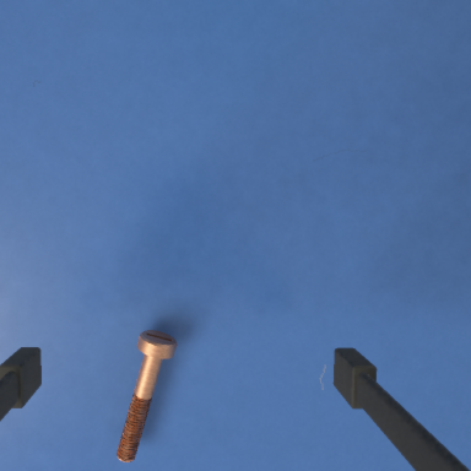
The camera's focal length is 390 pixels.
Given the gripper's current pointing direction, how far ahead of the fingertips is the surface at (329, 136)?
4.0 cm
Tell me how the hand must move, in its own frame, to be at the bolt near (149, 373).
left: 1.5 cm / down: 1.5 cm / forward: 2.8 cm
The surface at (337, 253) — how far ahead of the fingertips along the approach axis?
4.1 cm
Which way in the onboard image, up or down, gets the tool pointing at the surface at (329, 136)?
up
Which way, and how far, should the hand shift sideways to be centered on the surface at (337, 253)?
right: 6.2 cm
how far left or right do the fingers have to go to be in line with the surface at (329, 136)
right: 5.6 cm
